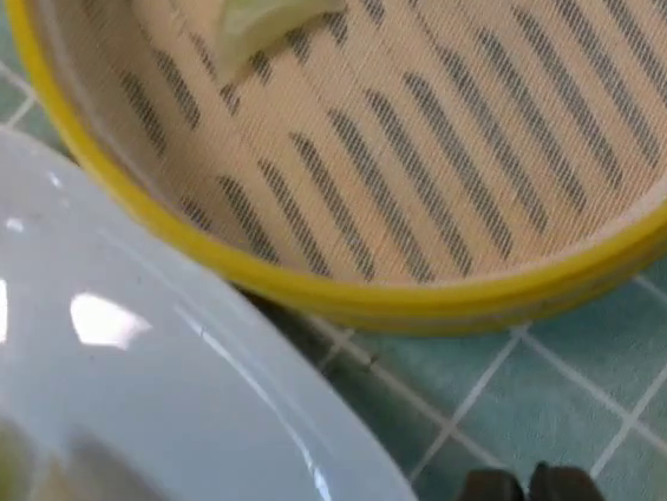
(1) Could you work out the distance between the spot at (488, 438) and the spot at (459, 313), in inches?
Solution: Roughly 2.9 in
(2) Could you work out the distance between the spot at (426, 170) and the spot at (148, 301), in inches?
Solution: Roughly 4.3 in
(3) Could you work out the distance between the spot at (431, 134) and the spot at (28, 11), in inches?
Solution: Roughly 5.0 in
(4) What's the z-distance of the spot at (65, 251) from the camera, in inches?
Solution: Roughly 15.5 in
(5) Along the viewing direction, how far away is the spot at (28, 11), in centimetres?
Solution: Roughly 34.3 cm
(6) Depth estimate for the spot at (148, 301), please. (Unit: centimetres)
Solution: Roughly 38.4 cm
